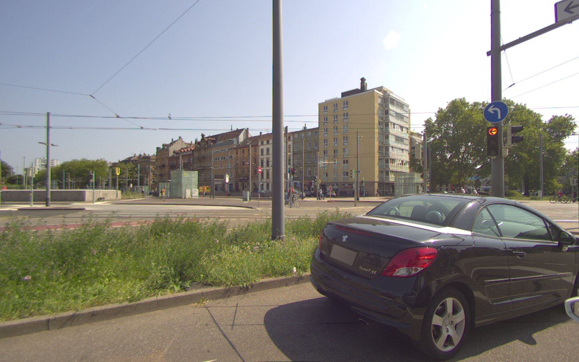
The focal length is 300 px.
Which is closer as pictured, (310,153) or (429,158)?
(429,158)

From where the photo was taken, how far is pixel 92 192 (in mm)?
37467

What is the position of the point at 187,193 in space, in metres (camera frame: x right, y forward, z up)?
(-16.38, 46.52, -1.51)

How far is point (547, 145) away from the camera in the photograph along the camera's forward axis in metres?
59.6

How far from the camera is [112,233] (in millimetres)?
5390

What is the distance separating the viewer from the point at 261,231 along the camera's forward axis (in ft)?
25.0

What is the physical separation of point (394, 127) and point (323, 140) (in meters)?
17.3

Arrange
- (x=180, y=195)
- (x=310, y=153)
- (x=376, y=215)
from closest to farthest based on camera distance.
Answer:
(x=376, y=215)
(x=180, y=195)
(x=310, y=153)

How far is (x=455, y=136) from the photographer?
201ft

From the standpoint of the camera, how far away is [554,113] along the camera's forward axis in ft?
212

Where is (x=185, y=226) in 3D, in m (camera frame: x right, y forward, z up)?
(-2.30, 6.41, -0.89)

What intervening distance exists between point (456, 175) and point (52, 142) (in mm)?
68506

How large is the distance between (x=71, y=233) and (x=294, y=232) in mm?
4815

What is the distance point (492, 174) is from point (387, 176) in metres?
20.6

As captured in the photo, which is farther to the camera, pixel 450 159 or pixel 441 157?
pixel 450 159

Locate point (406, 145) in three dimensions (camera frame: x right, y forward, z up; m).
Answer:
(29.49, 76.13, 9.33)

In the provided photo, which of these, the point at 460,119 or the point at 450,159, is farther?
the point at 450,159

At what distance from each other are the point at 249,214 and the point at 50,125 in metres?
19.3

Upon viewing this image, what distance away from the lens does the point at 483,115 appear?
862cm

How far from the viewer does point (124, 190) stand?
55019 millimetres

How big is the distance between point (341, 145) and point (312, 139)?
9.25 meters

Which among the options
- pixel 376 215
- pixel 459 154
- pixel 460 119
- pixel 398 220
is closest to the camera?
pixel 398 220

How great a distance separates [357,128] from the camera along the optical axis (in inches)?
2684
